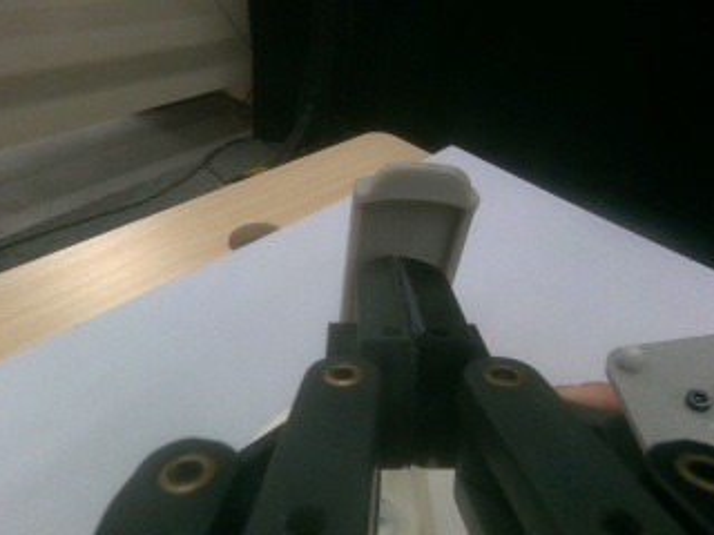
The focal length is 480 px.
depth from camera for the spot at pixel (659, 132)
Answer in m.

Roughly 0.728 meters from the viewpoint.

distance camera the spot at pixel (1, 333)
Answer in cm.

30.3 centimeters from the camera.

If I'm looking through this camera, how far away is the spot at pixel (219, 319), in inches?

Approximately 12.0 inches.

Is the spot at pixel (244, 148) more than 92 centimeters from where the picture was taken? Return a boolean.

True

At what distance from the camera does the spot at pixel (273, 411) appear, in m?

0.261 meters.

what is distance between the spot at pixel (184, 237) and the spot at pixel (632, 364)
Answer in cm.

Somewhere around 35.2 centimeters.

